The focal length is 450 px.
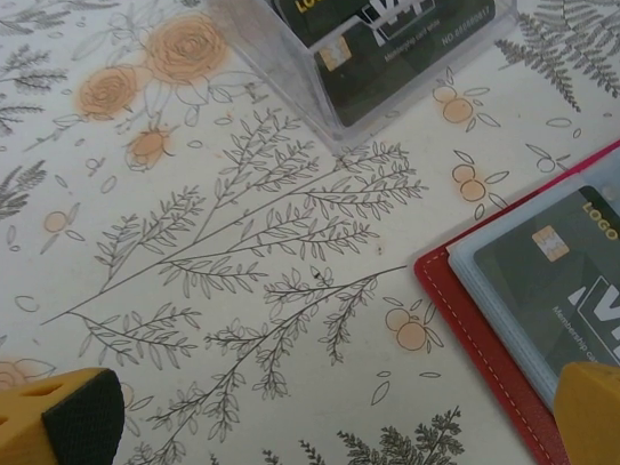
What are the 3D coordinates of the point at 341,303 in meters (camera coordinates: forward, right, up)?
(0.165, 0.012, -0.026)

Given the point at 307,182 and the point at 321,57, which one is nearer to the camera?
the point at 321,57

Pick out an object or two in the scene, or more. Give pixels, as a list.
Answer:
- clear plastic box (330,130)

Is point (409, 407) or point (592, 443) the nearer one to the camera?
point (592, 443)

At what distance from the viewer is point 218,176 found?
188 mm

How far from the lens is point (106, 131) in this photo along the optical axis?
7.93 inches

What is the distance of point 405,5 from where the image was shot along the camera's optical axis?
0.165 meters

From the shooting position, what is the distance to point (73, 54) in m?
0.219

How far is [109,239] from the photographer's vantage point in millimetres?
184

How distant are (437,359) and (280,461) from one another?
63 mm

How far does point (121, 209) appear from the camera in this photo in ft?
0.617

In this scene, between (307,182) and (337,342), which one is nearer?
(337,342)

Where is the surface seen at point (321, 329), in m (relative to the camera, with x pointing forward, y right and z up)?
(0.163, 0.004, -0.035)

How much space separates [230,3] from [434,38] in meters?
0.084

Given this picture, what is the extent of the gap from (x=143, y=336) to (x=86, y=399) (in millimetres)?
87

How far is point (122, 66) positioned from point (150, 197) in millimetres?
72

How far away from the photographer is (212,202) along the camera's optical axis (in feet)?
0.605

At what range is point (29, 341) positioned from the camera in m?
0.174
